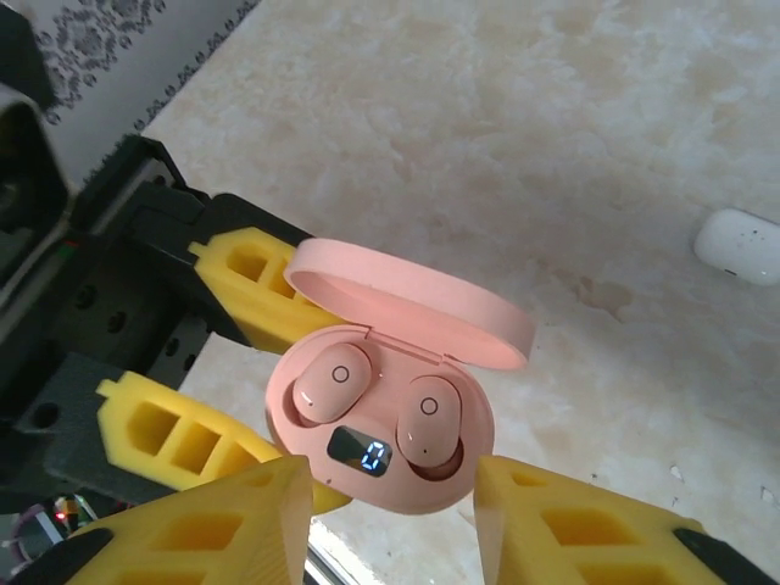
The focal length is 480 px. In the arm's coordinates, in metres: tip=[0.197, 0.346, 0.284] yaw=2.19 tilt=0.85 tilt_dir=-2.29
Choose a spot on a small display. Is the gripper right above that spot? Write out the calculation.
Small display: pixel (361, 453)
Spot straight below the gripper: (415, 479)
Gap right in the picture ≈ -0.013 m
Gap up in the picture ≈ 0.006 m
Picture right, in the arm's axes = (cos(yaw), sin(yaw)) = (cos(2.19), sin(2.19)) = (-0.580, 0.814)
Picture up, in the arm's axes = (-sin(yaw), cos(yaw)) = (-0.814, -0.580)
Move = gap right × picture right + gap up × picture up = -0.013 × (-0.580, 0.814) + 0.006 × (-0.814, -0.580) = (0.003, -0.014) m
Goal = tip + move = (0.197, 0.346) + (0.003, -0.014) = (0.200, 0.332) m
Distance to move = √(0.003² + (-0.014)²) = 0.014 m
Lined up (within 0.02 m)? 0.014 < 0.02, so yes
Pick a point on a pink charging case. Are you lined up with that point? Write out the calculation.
Pink charging case: pixel (380, 483)
Spot straight below the gripper: (415, 479)
Gap right in the picture ≈ -0.009 m
Gap up in the picture ≈ -0.001 m
Picture right, in the arm's axes = (cos(yaw), sin(yaw)) = (cos(2.19), sin(2.19)) = (-0.580, 0.814)
Picture up, in the arm's axes = (-sin(yaw), cos(yaw)) = (-0.814, -0.580)
Move = gap right × picture right + gap up × picture up = -0.009 × (-0.580, 0.814) + (-0.001) × (-0.814, -0.580) = (0.006, -0.007) m
Goal = tip + move = (0.197, 0.346) + (0.006, -0.007) = (0.203, 0.339) m
Distance to move = √(0.006² + (-0.007)²) = 0.009 m
Lined up (within 0.02 m)? 0.009 < 0.02, so yes
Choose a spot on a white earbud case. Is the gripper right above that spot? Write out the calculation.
White earbud case: pixel (737, 243)
Spot straight below the gripper: (415, 479)
Gap right in the picture ≈ 0.184 m
Gap up in the picture ≈ 0.154 m
Picture right, in the arm's axes = (cos(yaw), sin(yaw)) = (cos(2.19), sin(2.19)) = (-0.580, 0.814)
Picture up, in the arm's axes = (-sin(yaw), cos(yaw)) = (-0.814, -0.580)
Move = gap right × picture right + gap up × picture up = 0.184 × (-0.580, 0.814) + 0.154 × (-0.814, -0.580) = (-0.232, 0.060) m
Goal = tip + move = (0.197, 0.346) + (-0.232, 0.060) = (-0.035, 0.406) m
Distance to move = √((-0.232)² + 0.060²) = 0.240 m
Lined up (within 0.02 m)? 0.240 ≥ 0.02, so no
